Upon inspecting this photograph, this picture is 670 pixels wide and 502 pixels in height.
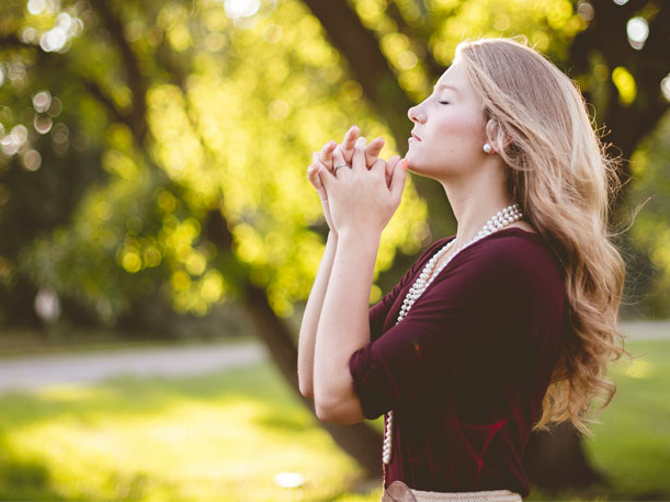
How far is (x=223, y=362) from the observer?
1968 cm

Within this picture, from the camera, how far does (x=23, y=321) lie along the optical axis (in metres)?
23.0

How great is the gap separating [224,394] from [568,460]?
901 cm

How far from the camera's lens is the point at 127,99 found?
704cm

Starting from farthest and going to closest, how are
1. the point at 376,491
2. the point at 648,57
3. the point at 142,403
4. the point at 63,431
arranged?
the point at 142,403
the point at 63,431
the point at 376,491
the point at 648,57

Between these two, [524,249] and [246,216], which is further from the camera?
[246,216]

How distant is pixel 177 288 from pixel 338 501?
2312 mm

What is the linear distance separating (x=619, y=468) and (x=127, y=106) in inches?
266

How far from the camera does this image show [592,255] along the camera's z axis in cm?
155

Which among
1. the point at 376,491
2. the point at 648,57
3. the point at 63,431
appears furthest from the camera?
the point at 63,431

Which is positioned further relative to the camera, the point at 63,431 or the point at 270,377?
the point at 270,377

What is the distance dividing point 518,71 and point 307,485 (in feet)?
20.2

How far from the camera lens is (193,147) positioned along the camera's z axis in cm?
703

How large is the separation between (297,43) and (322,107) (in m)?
0.77

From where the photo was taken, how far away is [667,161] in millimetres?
7414

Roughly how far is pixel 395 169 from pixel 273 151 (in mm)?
6891

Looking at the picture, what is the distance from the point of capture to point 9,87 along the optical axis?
5870mm

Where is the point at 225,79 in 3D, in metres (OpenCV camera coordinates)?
(-1.25, -1.95, 8.31)

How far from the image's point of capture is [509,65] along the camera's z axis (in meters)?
1.59

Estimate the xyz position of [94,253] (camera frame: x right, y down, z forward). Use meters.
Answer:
(-1.91, 0.02, 5.82)

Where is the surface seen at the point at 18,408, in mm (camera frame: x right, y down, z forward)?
(-4891, 2429, 11307)

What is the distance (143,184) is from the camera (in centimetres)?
585

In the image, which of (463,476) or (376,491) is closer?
(463,476)
